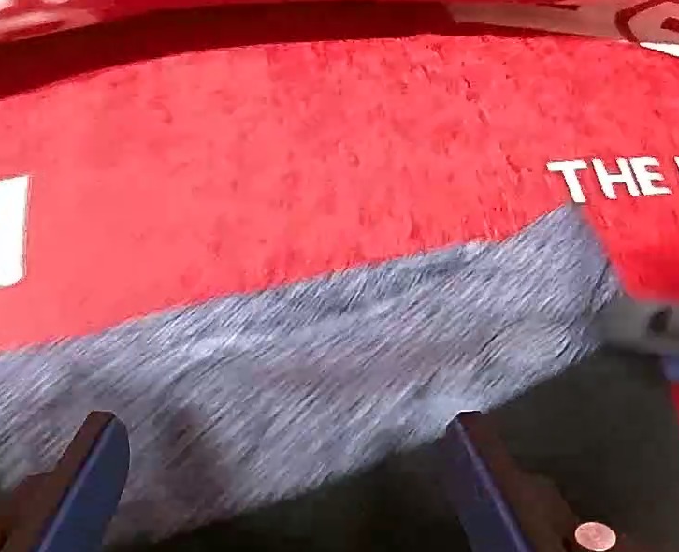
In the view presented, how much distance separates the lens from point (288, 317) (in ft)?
0.61

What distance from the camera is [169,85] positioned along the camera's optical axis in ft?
0.83

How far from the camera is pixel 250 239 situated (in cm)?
23.1

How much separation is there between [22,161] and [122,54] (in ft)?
0.24

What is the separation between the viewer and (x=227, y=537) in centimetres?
13.9

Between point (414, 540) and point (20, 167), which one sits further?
point (20, 167)

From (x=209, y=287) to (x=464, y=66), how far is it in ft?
0.63

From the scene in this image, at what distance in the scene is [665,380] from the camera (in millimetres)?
175

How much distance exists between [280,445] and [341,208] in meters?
0.12

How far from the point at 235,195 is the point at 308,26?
0.370 feet

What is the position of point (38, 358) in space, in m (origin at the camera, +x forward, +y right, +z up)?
(0.169, -0.098, -0.028)

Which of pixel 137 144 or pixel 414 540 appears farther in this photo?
pixel 137 144

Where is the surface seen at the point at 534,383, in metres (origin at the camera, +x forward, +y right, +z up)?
(0.159, 0.057, -0.031)

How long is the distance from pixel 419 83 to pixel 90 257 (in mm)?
185

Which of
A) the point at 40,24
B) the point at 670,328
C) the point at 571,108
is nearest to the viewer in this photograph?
the point at 670,328

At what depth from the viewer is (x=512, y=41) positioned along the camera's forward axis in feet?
1.08

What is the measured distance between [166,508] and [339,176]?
16.2cm

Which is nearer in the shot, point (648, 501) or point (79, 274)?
point (648, 501)

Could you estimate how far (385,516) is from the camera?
14.5 cm

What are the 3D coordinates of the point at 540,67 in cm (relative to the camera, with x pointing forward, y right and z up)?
(32.4, 12.5, 12.6)

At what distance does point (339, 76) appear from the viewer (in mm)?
277

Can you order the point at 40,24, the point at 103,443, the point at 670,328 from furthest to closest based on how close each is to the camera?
the point at 40,24, the point at 670,328, the point at 103,443

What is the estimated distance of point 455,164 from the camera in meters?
0.27
